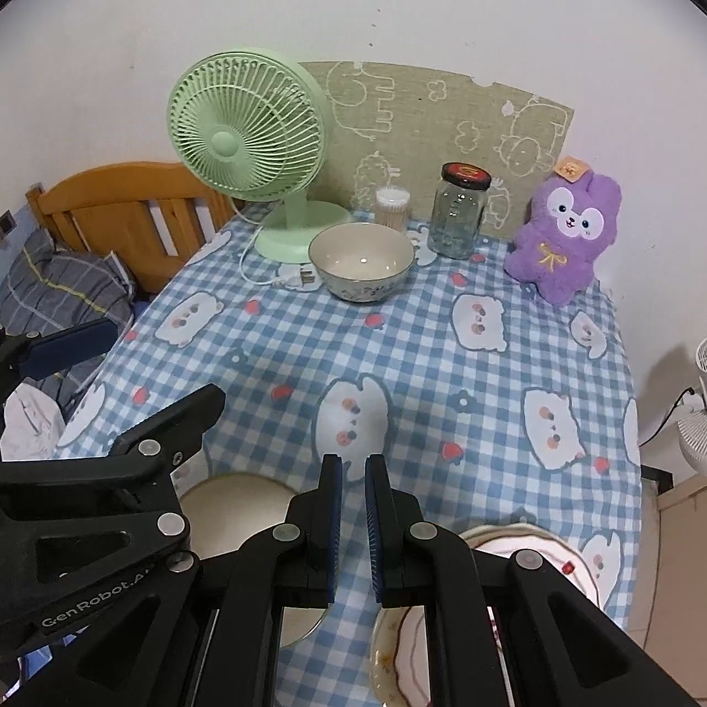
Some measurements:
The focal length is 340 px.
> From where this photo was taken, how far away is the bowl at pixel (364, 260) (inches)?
17.0
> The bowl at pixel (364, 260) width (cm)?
12.3
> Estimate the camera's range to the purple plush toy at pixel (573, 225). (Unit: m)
0.363
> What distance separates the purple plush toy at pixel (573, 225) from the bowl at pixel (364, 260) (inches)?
12.0
